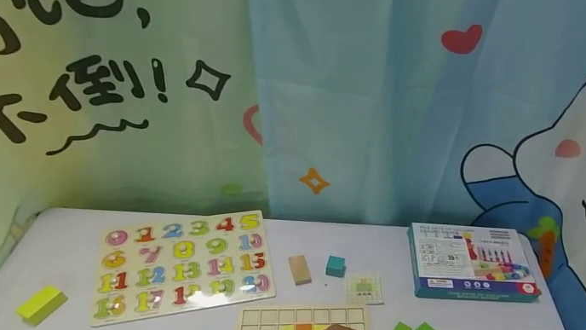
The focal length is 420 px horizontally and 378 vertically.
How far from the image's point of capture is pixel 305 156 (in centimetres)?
78.1

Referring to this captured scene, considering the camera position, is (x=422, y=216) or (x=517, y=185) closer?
(x=517, y=185)

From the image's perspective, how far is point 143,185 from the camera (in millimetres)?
908

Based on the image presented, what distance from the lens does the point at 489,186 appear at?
807 millimetres

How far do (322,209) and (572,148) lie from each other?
493mm

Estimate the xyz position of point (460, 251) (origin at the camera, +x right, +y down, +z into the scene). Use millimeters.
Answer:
(316, 180, 751)

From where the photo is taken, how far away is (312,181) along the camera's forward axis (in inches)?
32.47

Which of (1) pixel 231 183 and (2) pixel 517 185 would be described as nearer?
(2) pixel 517 185

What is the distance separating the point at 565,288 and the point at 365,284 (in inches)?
14.07

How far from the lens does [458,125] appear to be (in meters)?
0.718

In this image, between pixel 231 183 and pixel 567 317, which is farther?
pixel 231 183

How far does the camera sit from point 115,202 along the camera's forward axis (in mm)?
925

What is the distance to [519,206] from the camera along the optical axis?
0.807 meters

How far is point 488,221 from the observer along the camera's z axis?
862 millimetres

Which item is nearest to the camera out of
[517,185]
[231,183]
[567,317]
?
[567,317]

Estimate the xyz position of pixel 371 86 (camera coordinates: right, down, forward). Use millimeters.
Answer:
(117, -129, 625)

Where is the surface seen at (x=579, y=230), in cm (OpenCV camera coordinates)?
(49.3, 12.3, 66.2)

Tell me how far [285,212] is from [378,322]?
0.342 meters

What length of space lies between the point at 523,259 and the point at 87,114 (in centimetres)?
83.7

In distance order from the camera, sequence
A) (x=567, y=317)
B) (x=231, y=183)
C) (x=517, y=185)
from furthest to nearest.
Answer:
(x=231, y=183), (x=517, y=185), (x=567, y=317)

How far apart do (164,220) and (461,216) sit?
0.609 metres

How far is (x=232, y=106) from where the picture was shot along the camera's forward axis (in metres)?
0.746

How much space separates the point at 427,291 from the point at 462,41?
464 millimetres
